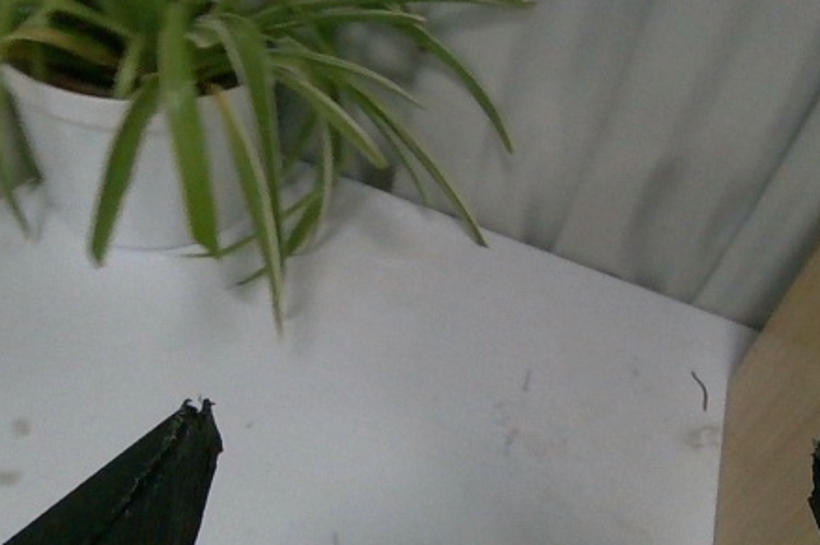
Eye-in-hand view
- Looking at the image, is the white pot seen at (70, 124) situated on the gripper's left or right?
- Left
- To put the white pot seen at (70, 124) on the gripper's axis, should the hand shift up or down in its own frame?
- Down
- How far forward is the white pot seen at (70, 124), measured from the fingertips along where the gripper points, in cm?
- 33.8cm
